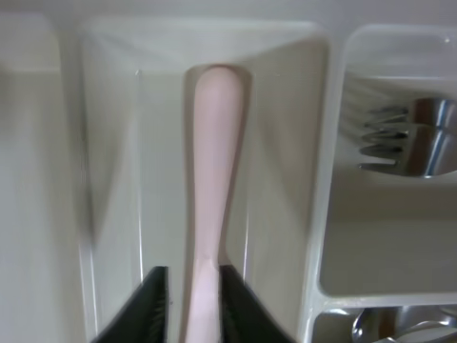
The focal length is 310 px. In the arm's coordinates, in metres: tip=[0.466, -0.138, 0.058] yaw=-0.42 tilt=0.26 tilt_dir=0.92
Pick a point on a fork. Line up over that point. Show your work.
Fork: at (428, 152)
Where the gripper would land: (187, 216)
Error right in the image ≈ 0.113 m
Error up in the image ≈ 0.033 m
Image right, in the arm's axes = (cos(yaw), sin(yaw)) = (cos(-0.42), sin(-0.42)) = (0.913, -0.408)
Image up, in the arm's axes = (-sin(yaw), cos(yaw)) = (0.408, 0.913)
Move = error right × image right + error up × image up = 0.113 × (0.913, -0.408) + 0.033 × (0.408, 0.913) = (0.117, -0.016) m
Target = tip + move = (0.466, -0.138) + (0.117, -0.016) = (0.583, -0.154) m
Length of the move = √(0.117² + (-0.016)²) = 0.118 m
Already lined up (within 0.02 m)? 0.118 ≥ 0.02, so no
